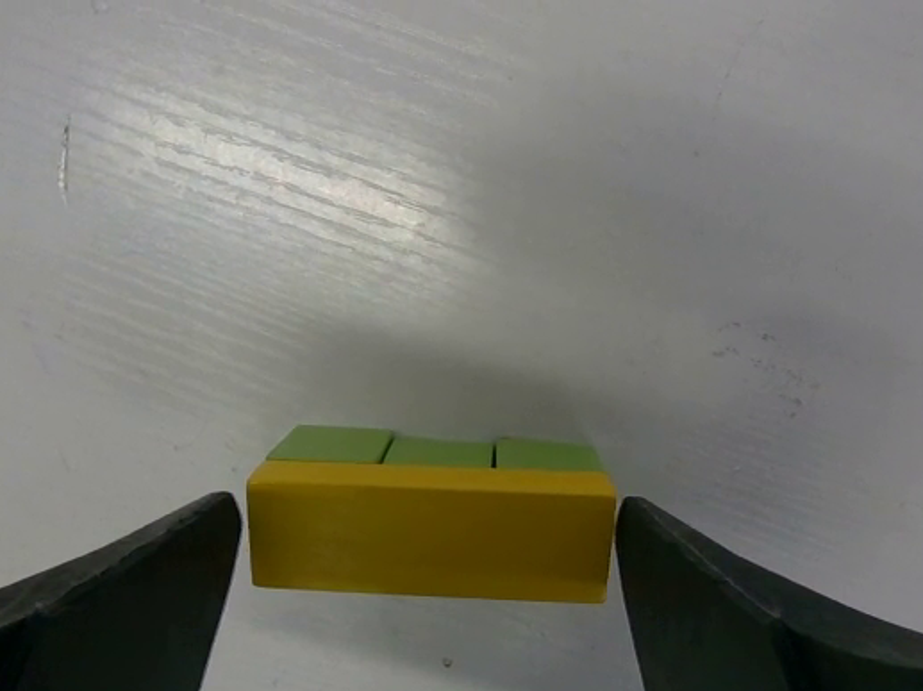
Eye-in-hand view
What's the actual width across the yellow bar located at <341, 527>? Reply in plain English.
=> Roughly 26 mm.
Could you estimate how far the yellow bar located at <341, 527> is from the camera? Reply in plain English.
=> About 145 mm from the camera.
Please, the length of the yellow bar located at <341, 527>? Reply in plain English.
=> Around 75 mm, longest side.
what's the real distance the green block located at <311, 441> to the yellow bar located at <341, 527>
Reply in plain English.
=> It comes to 30 mm.
